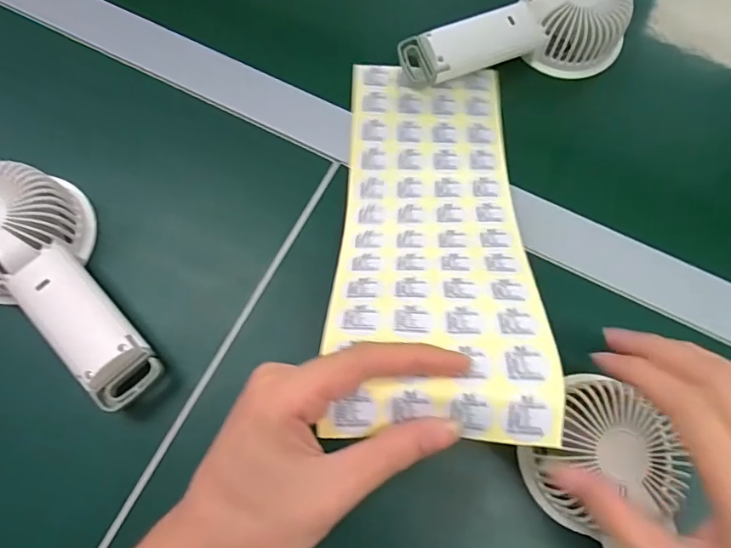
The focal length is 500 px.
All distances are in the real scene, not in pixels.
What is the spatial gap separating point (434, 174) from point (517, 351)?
161 mm

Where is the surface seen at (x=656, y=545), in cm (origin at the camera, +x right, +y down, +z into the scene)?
(12.4, 11.6, 20.6)

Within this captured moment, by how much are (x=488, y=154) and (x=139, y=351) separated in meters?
0.266

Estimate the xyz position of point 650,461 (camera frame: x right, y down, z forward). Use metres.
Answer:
(0.153, 0.100, 0.259)

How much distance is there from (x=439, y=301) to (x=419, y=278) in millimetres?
23

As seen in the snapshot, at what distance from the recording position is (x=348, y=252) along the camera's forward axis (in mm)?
306

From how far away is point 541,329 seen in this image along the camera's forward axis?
0.797 feet

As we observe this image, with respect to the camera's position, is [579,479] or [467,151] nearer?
[579,479]

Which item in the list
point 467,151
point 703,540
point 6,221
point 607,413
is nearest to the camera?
point 703,540

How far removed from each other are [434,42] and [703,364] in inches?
11.04

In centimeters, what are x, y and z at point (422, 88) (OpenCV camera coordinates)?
(4.5, -14.4, 38.2)

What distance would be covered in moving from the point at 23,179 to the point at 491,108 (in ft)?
1.056

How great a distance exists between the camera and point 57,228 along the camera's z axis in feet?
1.075

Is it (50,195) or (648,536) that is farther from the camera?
(50,195)

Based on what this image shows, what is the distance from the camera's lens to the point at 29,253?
31.1 cm

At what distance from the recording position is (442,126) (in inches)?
14.61

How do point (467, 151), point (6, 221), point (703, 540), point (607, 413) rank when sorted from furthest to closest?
1. point (467, 151)
2. point (6, 221)
3. point (607, 413)
4. point (703, 540)

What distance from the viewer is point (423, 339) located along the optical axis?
24.2 cm

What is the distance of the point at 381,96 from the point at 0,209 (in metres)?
0.262

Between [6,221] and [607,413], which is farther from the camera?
[6,221]

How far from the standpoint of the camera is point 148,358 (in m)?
0.302

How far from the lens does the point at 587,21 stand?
1.209 ft

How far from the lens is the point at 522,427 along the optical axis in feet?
0.733
